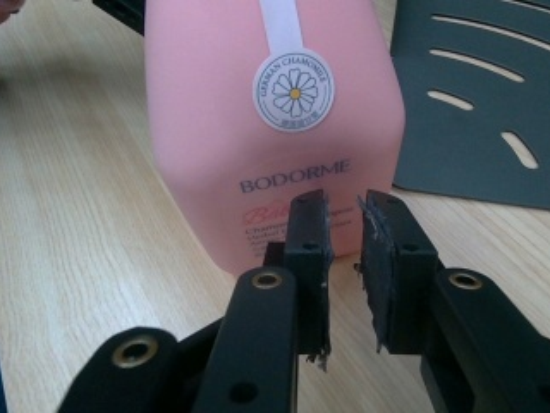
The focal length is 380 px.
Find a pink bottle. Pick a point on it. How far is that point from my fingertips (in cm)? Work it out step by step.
Where the fingertips would meet: pixel (336, 228), depth ≈ 11.2 cm
Pink bottle: pixel (275, 107), depth ≈ 8.1 cm
Ahead = object depth − fingertip depth = 8.1 − 11.2 = -3.1 cm
Right of the fingertips ≈ -1.6 cm
Down from the fingertips ≈ -2.8 cm
Straight-line distance = √(ahead² + right² + down²) = √((-3.1)² + (-1.6)² + (-2.8)²) = 4.5 cm
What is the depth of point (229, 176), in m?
0.086
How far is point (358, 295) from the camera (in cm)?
13.9
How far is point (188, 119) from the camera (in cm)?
8.2
